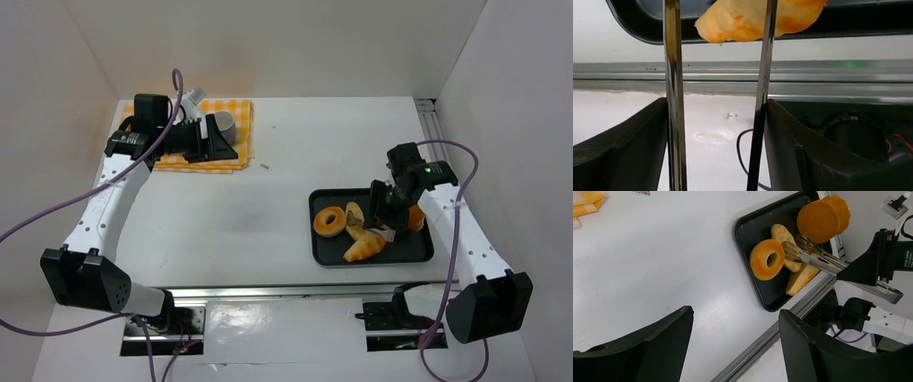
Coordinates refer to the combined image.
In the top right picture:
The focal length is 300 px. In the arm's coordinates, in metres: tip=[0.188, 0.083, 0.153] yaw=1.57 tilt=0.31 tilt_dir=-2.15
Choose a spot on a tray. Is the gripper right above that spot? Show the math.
Tray: pixel (642, 0)
Going straight down, the gripper lands at: (746, 27)
Error right in the image ≈ -0.120 m
Error up in the image ≈ -0.028 m, after correcting for the viewing angle (in raw pixels, the point is above the landing spot)
Image right, in the arm's axes = (cos(yaw), sin(yaw)) = (cos(1.57), sin(1.57)) = (0.001, 1.000)
Image up, in the arm's axes = (-sin(yaw), cos(yaw)) = (-1.000, 0.001)
Move = error right × image right + error up × image up = -0.120 × (0.001, 1.000) + (-0.028) × (-1.000, 0.001) = (0.028, -0.120) m
Goal = tip + move = (0.188, 0.083) + (0.028, -0.120) = (0.216, -0.037) m
Distance to move = √(0.028² + (-0.120)²) = 0.123 m
Lined up (within 0.02 m)? 0.123 ≥ 0.02, so no
